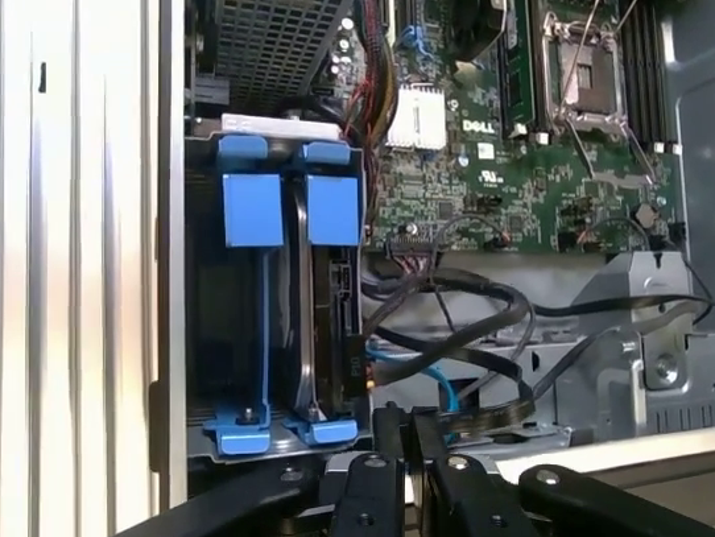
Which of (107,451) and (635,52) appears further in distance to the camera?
(635,52)

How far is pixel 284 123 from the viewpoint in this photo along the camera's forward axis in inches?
7.66

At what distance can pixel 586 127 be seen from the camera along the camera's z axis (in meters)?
0.401

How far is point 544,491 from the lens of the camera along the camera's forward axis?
98 mm

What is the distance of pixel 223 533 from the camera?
89 millimetres

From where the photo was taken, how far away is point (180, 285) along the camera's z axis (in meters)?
0.169

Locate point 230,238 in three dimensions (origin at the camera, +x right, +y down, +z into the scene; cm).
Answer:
(-4.5, -1.1, 18.4)

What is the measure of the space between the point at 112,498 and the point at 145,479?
2.0 centimetres

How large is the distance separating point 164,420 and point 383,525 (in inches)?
4.13

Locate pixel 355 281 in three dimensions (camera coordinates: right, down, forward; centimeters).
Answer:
(-0.1, 0.5, 20.4)

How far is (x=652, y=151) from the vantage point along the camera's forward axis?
16.39 inches

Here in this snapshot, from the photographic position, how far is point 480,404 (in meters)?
0.272

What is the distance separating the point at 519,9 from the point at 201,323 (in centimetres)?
30.9

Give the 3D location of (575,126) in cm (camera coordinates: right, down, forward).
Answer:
(16.8, -11.0, 39.9)

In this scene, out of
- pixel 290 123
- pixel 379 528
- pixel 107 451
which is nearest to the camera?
pixel 379 528

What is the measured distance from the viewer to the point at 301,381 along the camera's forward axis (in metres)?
0.200

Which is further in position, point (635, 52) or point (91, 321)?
point (635, 52)

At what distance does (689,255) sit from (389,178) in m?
0.276

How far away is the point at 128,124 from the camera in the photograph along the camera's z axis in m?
0.334

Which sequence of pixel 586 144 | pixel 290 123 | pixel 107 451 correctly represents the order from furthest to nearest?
pixel 586 144, pixel 107 451, pixel 290 123

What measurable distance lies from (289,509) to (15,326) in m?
0.276

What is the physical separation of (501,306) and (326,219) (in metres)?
0.227

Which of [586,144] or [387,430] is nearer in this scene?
[387,430]
